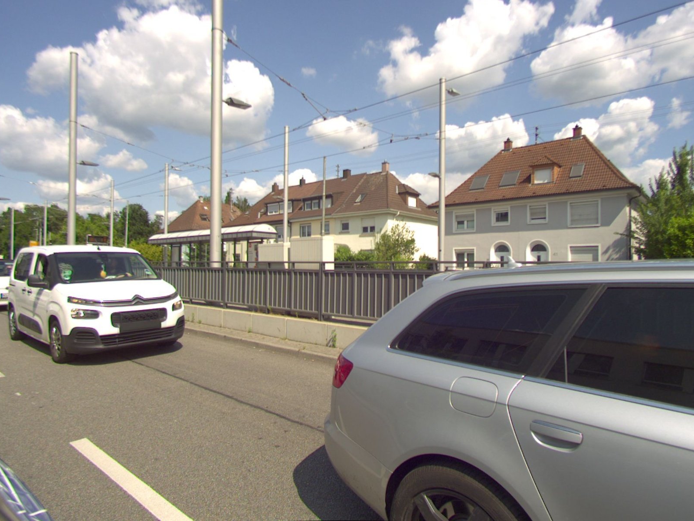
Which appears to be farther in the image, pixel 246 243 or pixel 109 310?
pixel 246 243

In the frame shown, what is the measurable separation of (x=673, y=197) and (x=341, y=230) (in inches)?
1049

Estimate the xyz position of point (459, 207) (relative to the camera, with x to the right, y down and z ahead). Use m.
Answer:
(8.71, -3.95, 33.41)

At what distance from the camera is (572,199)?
28316 mm

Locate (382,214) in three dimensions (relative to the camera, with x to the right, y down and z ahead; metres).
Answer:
(3.15, -4.01, 38.61)

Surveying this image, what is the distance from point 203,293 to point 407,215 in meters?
31.8

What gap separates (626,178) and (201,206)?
54.9 m

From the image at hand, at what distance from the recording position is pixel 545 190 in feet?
96.6

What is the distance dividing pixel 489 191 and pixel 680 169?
40.0 ft

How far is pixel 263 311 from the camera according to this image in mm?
8236

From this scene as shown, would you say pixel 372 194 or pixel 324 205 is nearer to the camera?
pixel 324 205

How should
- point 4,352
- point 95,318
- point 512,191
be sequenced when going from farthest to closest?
point 512,191, point 4,352, point 95,318

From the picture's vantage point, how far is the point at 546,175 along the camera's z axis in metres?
30.6

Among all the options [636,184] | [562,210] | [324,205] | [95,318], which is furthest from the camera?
[324,205]

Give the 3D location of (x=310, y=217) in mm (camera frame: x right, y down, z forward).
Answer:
(-3713, -4256, 44025)

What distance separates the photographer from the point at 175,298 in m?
7.15

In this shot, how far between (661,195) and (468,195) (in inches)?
543

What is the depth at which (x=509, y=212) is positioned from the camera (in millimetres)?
31118

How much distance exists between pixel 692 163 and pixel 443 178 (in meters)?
15.5

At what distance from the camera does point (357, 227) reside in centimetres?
4054

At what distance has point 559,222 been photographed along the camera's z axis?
28.9 metres

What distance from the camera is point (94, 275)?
8.14m

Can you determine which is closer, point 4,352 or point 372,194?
point 4,352
